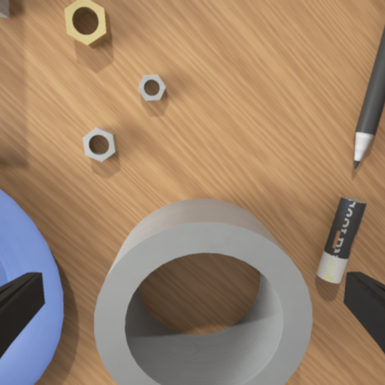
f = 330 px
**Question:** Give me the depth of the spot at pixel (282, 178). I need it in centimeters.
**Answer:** 19.3

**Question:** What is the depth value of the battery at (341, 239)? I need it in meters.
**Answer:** 0.188

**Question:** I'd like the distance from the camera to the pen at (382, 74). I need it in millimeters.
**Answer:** 173

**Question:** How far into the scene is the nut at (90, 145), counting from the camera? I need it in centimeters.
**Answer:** 18.1

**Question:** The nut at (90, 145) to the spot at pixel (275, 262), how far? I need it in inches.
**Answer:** 4.5

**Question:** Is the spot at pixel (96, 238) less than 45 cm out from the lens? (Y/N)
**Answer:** Y

